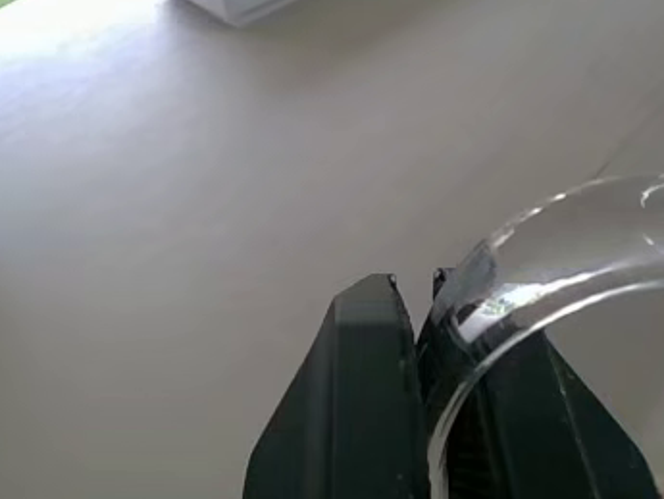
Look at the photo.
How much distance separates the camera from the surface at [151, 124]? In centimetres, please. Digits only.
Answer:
30.4
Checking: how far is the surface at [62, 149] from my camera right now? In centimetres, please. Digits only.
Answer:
30.5
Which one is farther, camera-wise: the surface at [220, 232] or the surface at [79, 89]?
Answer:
surface at [79, 89]
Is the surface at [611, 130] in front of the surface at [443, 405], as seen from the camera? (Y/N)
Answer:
N.
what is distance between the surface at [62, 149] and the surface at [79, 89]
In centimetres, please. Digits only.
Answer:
4.7
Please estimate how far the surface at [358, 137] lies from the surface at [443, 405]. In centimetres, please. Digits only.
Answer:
19.4
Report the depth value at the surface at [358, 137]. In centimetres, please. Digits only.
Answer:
26.1
